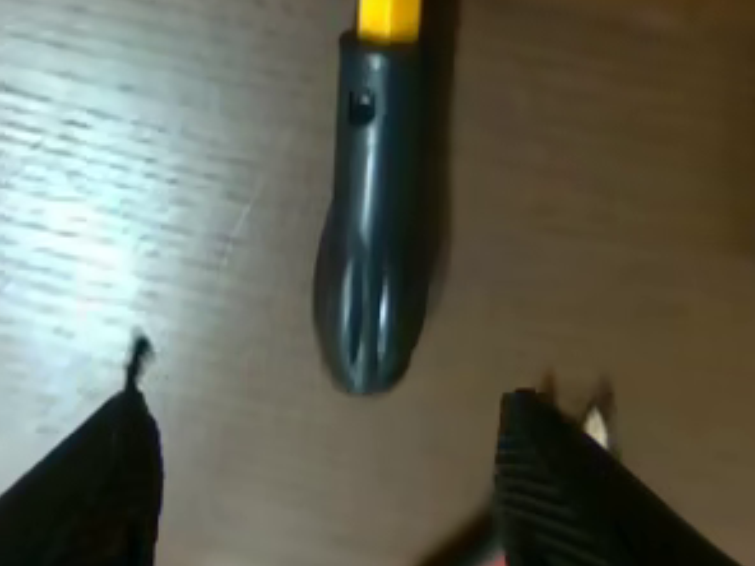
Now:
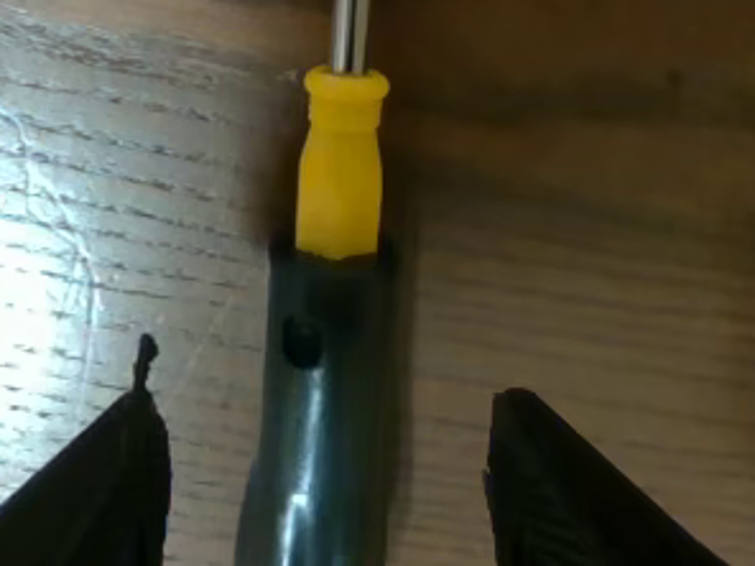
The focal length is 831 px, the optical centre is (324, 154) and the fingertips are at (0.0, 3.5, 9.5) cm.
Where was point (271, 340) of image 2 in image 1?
[340, 116]
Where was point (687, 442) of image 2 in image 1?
[670, 210]
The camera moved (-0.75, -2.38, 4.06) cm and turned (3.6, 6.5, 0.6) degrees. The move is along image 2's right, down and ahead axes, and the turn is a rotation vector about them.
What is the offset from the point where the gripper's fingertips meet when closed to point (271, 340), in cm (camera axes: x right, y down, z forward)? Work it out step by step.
Same point in image 1: (340, 116)
Lens distortion: small
Corrected for the turn = (340, 116) rotated by (-3.6, -6.5, -0.6) degrees = (245, 169)
Parallax in y = 169 - 340 = -171 px
Pixels from centre = 169 - 154 = 15 px
Depth = (focal length * move down - pixels from centre * move ahead) / parallax = (831 * (-2.38) - 15 * 4.06) / (-171) = (-1977.78 - 60.9) / (-171) = -2038.68 / (-171) = 11.9 cm
Right of the camera = (x - centre x) * depth / focal length = (271 - 324) * 11.9 / 831 = -0.8 cm
Down from the camera = (y - centre y) * depth / focal length = (340 - 154) * 11.9 / 831 = 2.7 cm
Offset = (right, down, depth) - fingertips = (-0.8, 2.7, 11.9) - (0.0, 3.5, 9.5) = (-0.8, -0.8, 2.4) cm
Between the fingers? no
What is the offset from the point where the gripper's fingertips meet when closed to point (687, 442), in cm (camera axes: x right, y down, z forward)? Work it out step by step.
Same point in image 1: (670, 210)
Lens distortion: small
Corrected for the turn = (670, 210) rotated by (-3.6, -6.5, -0.6) degrees = (566, 257)
Parallax in y = 257 - 442 = -185 px
Pixels from centre = 257 - 154 = 103 px
Depth = (focal length * move down - pixels from centre * move ahead) / parallax = (831 * (-2.38) - 103 * 4.06) / (-185) = (-1977.78 - 418.18) / (-185) = -2395.96 / (-185) = 13.0 cm
Right of the camera = (x - centre x) * depth / focal length = (687 - 324) * 13.0 / 831 = 5.7 cm
Down from the camera = (y - centre y) * depth / focal length = (442 - 154) * 13.0 / 831 = 4.5 cm
Offset = (right, down, depth) - fingertips = (5.7, 4.5, 13.0) - (0.0, 3.5, 9.5) = (5.7, 1.0, 3.5) cm
Between the fingers? no
